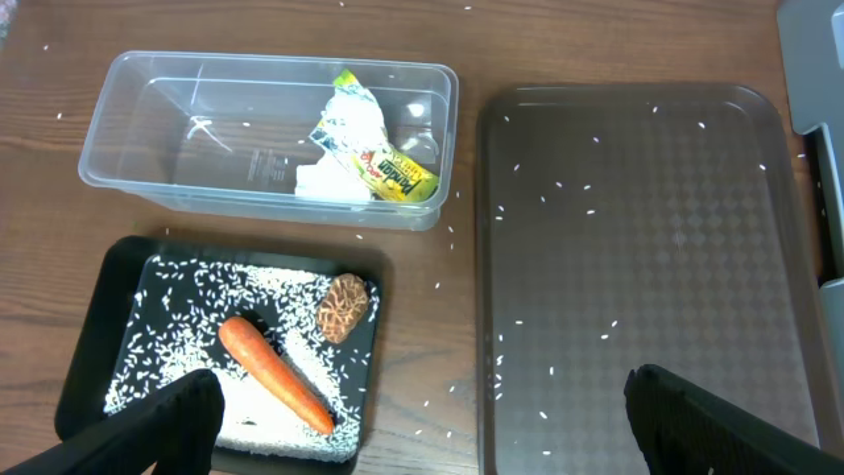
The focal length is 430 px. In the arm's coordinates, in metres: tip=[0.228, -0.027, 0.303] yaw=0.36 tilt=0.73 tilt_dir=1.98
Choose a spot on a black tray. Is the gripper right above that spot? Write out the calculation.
Black tray: at (110, 310)
Spot straight below the gripper: (438, 365)
Gap right in the image ≈ -0.315 m
Gap up in the image ≈ 0.047 m
Image right, in the arm's axes = (cos(yaw), sin(yaw)) = (cos(0.36), sin(0.36)) = (0.936, 0.352)
Image up, in the arm's axes = (-sin(yaw), cos(yaw)) = (-0.352, 0.936)
Move = gap right · image right + gap up · image up = -0.315 · (0.936, 0.352) + 0.047 · (-0.352, 0.936) = (-0.311, -0.067) m
New position = tip + move = (0.228, -0.027) + (-0.311, -0.067) = (-0.083, -0.094) m
Distance to move = √((-0.311)² + (-0.067)²) = 0.318 m
Lined up (within 0.02 m)? 0.318 ≥ 0.02, so no
